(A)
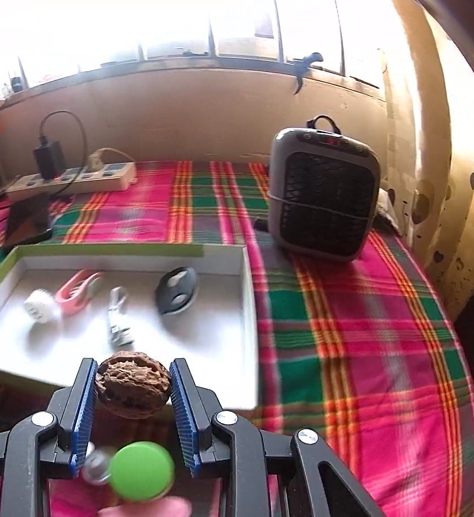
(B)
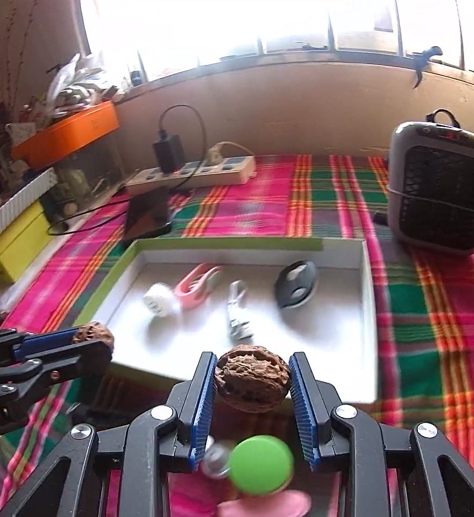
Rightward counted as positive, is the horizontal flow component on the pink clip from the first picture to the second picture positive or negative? positive
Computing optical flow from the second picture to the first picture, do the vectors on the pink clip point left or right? left
